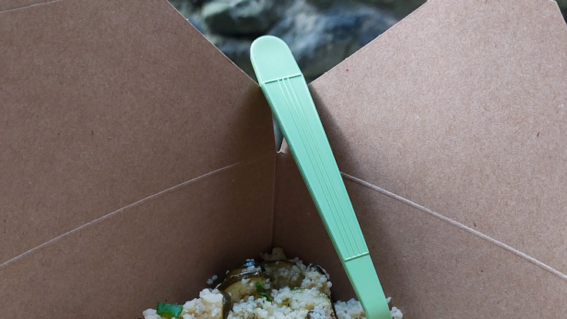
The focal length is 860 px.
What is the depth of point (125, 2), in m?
0.235
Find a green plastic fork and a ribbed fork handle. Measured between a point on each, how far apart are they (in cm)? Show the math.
Green plastic fork: pixel (347, 235), depth ≈ 26.4 cm
Ribbed fork handle: pixel (307, 142), depth ≈ 26.5 cm
Gap in the image plane ≈ 3.1 cm
Depth gap = 26.5 − 26.4 = 0.1 cm
Distance = √(gap in the image plane² + depth gap²) = √(3.1² + 0.1²) = 3.1 cm
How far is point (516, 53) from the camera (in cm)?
23.5
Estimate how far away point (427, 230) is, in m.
0.261
